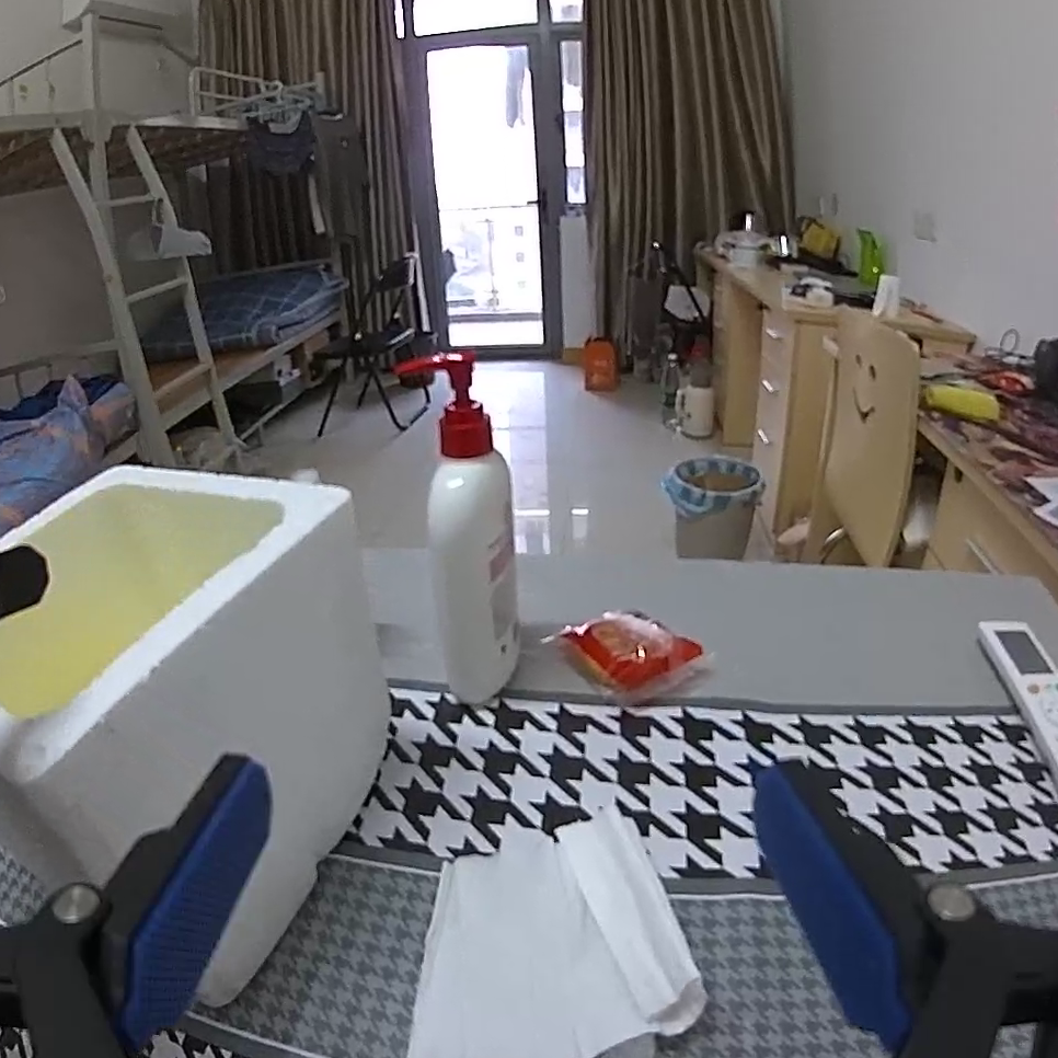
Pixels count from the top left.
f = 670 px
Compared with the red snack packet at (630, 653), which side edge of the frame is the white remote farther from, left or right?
left

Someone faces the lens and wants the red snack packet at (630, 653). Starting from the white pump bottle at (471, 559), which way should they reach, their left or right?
left

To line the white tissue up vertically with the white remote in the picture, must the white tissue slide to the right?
yes

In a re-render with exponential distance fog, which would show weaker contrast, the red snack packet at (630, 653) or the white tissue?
the red snack packet

